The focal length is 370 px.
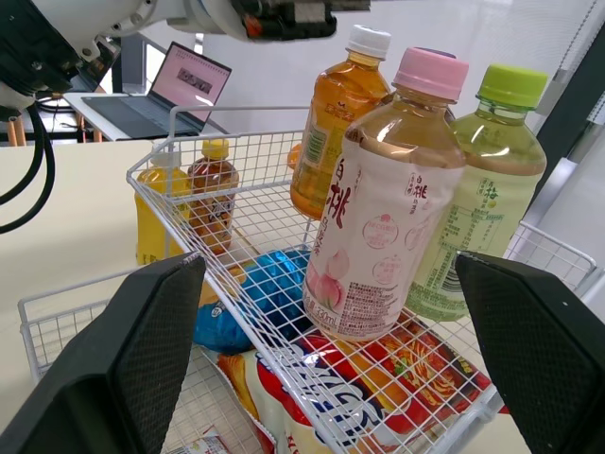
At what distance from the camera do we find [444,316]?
10.08 inches

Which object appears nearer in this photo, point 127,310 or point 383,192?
point 127,310

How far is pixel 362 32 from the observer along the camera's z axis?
275 millimetres

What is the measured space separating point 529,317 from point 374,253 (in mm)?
128

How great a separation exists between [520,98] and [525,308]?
0.169m

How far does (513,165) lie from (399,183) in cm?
7.2

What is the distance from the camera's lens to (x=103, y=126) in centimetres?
104.2

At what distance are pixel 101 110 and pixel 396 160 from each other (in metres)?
1.233

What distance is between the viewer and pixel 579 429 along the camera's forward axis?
6.1 cm

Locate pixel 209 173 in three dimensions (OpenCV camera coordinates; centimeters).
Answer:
(-10.8, -6.5, 42.2)

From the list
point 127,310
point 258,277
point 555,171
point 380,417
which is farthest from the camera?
point 555,171

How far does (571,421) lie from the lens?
0.062 metres

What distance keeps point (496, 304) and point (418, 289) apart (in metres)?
0.171

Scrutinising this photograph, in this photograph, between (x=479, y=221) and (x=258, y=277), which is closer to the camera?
(x=479, y=221)

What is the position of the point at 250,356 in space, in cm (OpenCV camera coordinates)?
(-4.3, 10.0, 29.5)

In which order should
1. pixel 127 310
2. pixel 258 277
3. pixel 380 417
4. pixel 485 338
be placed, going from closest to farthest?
pixel 127 310 → pixel 485 338 → pixel 380 417 → pixel 258 277

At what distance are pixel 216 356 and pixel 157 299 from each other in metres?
0.313

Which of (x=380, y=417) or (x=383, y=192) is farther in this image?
(x=380, y=417)

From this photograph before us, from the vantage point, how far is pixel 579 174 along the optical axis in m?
0.654

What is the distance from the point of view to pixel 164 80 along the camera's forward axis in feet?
4.224

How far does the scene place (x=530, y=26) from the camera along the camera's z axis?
2.120ft

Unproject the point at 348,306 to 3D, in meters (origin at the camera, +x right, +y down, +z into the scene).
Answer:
(0.026, 0.045, 0.218)

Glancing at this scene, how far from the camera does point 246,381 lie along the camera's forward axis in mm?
286
